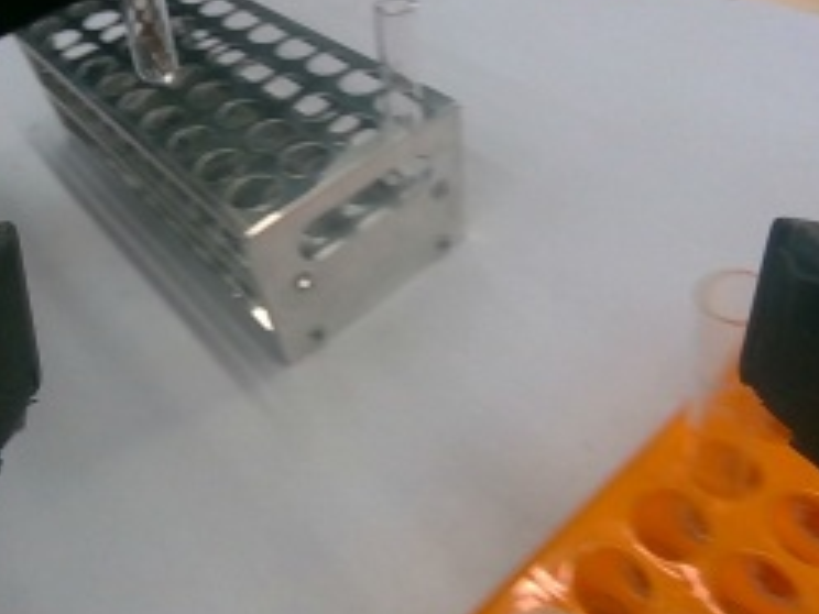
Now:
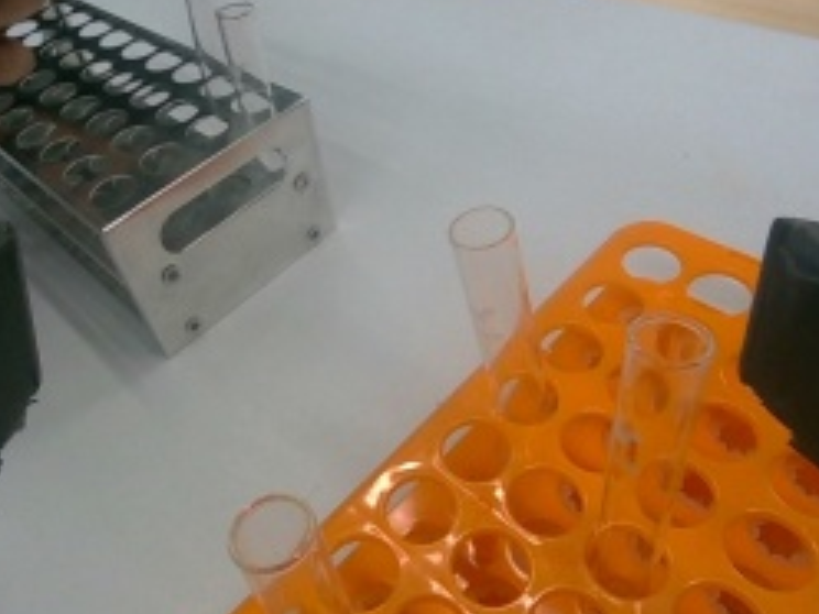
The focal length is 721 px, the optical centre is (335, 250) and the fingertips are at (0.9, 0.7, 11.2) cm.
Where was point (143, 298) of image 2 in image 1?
[275, 306]
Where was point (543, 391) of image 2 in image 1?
[745, 462]
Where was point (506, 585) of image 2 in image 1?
out of view
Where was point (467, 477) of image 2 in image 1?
[663, 554]
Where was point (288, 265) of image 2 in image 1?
[414, 275]
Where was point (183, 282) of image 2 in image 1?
[314, 290]
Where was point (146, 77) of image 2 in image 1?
[278, 66]
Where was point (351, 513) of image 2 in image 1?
[527, 579]
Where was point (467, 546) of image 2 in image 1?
out of view
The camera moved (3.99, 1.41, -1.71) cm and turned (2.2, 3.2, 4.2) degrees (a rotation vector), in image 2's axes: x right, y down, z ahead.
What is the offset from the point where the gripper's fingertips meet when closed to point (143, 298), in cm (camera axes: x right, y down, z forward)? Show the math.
Match in image 1: (275, 306)
Lens distortion: small
Without the rotation = (275, 306) rotated by (-2.2, -3.2, -4.2) degrees = (239, 340)
Parallax in x = 239 - 143 = 96 px
Pixels from centre = 239 - 335 = -96 px
Depth = (focal length × move right - pixels from centre × move ahead) / parallax = (721 × 3.99 - (-96) × (-1.71)) / 96 = (2876.79 - 164.16) / 96 = 2712.63 / 96 = 28.3 cm
Right of the camera = (x - centre x) × depth / focal length = (143 - 335) × 28.3 / 721 = -7.5 cm
Down from the camera = (y - centre y) × depth / focal length = (298 - 250) × 28.3 / 721 = 1.9 cm
Offset = (right, down, depth) - fingertips = (-7.5, 1.9, 28.3) - (0.9, 0.7, 11.2) = (-8.4, 1.2, 17.1) cm
Between the fingers? no
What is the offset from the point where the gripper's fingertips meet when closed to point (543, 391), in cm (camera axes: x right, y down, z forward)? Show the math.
Match in image 1: (745, 462)
Lens distortion: small
Without the rotation = (745, 462) rotated by (-2.2, -3.2, -4.2) degrees = (712, 457)
Parallax in x = 712 - 543 = 169 px
Pixels from centre = 712 - 335 = 377 px
Depth = (focal length × move right - pixels from centre × move ahead) / parallax = (721 × 3.99 - 377 × (-1.71)) / 169 = (2876.79 - (-644.67)) / 169 = 3521.46 / 169 = 20.8 cm
Right of the camera = (x - centre x) × depth / focal length = (543 - 335) × 20.8 / 721 = 6.0 cm
Down from the camera = (y - centre y) × depth / focal length = (391 - 250) × 20.8 / 721 = 4.1 cm
Offset = (right, down, depth) - fingertips = (6.0, 4.1, 20.8) - (0.9, 0.7, 11.2) = (5.1, 3.4, 9.6) cm
Between the fingers? no
